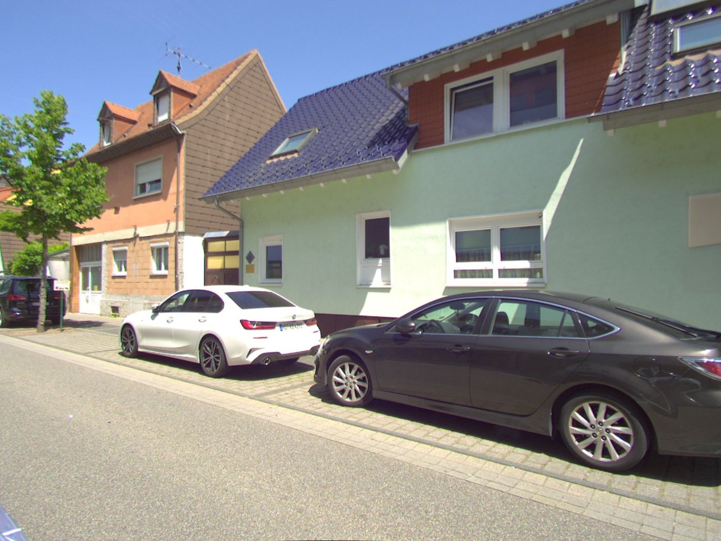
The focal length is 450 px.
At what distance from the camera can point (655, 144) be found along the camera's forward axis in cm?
780

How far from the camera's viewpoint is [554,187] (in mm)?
8653

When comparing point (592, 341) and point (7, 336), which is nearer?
point (592, 341)

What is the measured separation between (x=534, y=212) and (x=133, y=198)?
1565 cm

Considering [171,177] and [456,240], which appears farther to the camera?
[171,177]

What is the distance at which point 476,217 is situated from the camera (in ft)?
31.3

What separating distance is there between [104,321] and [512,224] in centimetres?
1693

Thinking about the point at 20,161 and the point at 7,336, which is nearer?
the point at 20,161

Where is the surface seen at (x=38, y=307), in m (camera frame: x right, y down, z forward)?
(-10.76, 1.19, 14.39)

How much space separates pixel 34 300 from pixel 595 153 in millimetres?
16405

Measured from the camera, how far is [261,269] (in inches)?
527

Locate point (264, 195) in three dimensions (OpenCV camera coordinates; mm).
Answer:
(-2665, -2020, 12285)

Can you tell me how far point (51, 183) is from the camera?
13456 mm

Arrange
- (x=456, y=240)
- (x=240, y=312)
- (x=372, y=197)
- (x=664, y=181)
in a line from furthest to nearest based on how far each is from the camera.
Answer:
1. (x=372, y=197)
2. (x=456, y=240)
3. (x=664, y=181)
4. (x=240, y=312)

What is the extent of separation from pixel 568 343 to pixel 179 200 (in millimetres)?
14407

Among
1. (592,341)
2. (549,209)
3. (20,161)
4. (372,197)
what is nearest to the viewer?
(592,341)

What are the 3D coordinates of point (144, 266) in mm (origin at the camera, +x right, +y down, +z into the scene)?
(-8527, -160, 17262)

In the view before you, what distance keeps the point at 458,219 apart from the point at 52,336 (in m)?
12.8

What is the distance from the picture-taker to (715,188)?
7.34 meters

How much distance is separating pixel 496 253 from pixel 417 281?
72.1 inches

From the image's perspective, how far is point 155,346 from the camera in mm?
8043

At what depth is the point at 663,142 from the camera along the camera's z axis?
305 inches

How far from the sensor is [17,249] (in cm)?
2867
